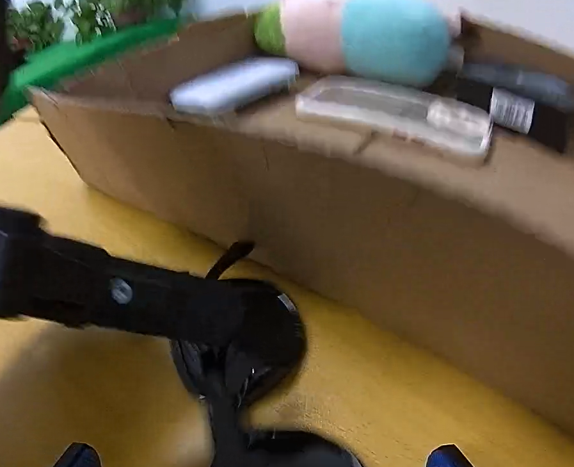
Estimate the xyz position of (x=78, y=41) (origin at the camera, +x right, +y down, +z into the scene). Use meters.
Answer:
(-0.715, -0.745, 1.168)

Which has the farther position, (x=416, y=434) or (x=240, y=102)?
(x=240, y=102)

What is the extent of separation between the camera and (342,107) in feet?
0.993

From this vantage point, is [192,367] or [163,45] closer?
[192,367]

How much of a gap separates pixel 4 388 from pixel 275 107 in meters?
0.281

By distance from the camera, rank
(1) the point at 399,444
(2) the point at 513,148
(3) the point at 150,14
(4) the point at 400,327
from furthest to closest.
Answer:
(3) the point at 150,14
(2) the point at 513,148
(4) the point at 400,327
(1) the point at 399,444

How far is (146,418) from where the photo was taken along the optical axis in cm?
12.5

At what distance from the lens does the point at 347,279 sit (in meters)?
0.140

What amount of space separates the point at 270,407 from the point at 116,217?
0.157 meters

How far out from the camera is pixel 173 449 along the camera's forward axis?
4.53 inches

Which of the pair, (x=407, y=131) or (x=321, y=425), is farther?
(x=407, y=131)

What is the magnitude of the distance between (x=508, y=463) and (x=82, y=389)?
16.6 cm

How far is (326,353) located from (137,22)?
4.396 ft

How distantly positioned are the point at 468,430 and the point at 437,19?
32.4 centimetres

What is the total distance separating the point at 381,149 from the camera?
0.254 m

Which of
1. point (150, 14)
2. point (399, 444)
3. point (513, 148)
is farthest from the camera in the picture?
point (150, 14)

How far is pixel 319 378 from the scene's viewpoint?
13.3 centimetres

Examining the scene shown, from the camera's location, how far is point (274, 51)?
0.367m

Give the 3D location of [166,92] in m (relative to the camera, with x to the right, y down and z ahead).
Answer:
(-0.101, -0.128, 0.319)

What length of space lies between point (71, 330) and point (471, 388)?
0.174 metres

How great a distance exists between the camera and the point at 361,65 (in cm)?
32.7

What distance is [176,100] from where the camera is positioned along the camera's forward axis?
1.028ft

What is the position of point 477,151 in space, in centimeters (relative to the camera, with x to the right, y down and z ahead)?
(12.4, -6.0, 23.6)
